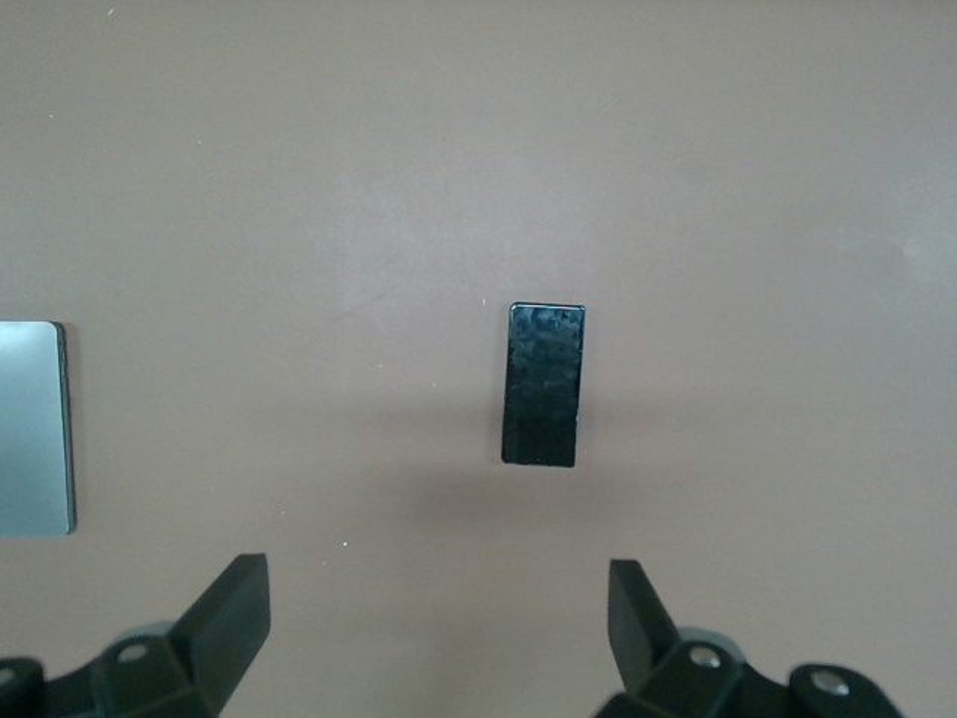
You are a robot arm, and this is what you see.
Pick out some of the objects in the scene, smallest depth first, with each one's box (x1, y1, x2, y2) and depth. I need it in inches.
- black smartphone: [502, 302, 585, 467]; 22.0 in
- silver laptop: [0, 322, 75, 536]; 22.1 in

